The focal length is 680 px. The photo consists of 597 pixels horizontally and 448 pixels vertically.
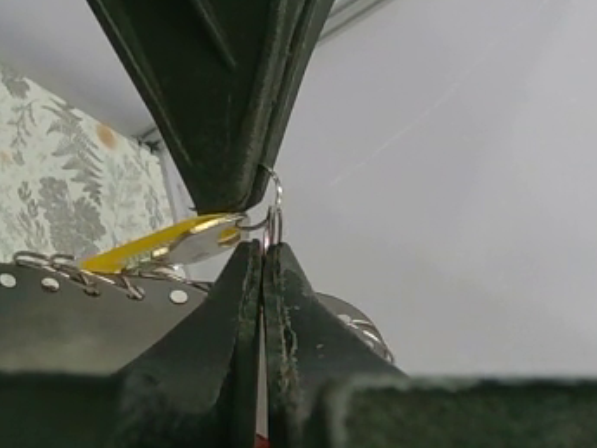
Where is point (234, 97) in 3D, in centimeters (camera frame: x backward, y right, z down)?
(-16.4, -1.6, -3.1)

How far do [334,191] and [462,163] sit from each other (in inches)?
6.79

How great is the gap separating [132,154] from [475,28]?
19.93 inches

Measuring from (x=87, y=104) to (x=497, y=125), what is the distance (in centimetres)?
57.9

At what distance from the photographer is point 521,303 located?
29.70 inches

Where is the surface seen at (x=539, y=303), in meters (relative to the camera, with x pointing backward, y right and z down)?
(-0.746, 0.258, 0.084)

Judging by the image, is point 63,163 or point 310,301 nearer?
point 310,301

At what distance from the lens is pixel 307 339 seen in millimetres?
94

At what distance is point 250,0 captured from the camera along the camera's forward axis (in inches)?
6.46

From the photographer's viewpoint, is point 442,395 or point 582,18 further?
point 582,18

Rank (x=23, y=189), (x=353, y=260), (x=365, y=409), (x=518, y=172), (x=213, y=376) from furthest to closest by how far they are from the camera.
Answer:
(x=353, y=260) > (x=518, y=172) > (x=23, y=189) > (x=213, y=376) > (x=365, y=409)

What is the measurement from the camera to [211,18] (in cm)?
16.5

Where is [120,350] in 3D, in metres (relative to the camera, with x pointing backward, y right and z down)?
(-0.163, -0.043, 0.030)

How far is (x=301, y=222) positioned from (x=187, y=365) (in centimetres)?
83.6

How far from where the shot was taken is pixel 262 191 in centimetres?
16.9

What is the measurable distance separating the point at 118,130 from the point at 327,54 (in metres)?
0.35

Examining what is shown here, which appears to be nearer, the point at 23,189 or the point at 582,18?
the point at 23,189

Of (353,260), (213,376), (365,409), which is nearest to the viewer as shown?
(365,409)

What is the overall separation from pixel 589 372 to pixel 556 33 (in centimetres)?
40.2

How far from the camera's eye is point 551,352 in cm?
72.7

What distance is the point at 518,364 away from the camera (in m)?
0.74

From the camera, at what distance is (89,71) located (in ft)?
3.07

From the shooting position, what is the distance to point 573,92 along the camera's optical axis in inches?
31.29
